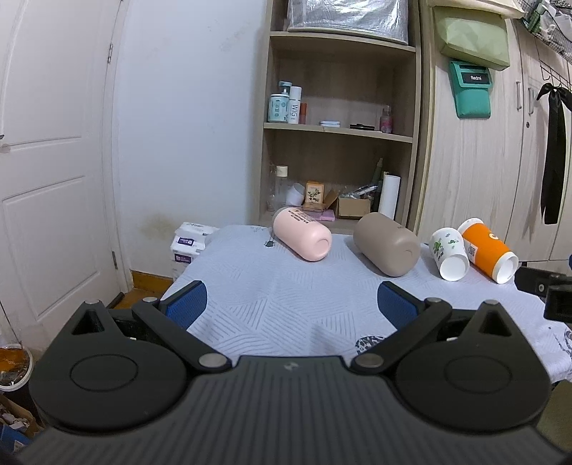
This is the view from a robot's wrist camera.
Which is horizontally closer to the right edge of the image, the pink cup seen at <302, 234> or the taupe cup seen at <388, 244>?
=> The taupe cup.
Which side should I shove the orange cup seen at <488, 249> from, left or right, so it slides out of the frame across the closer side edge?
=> Left.
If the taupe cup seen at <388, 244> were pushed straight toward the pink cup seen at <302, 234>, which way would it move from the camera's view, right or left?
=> Left.
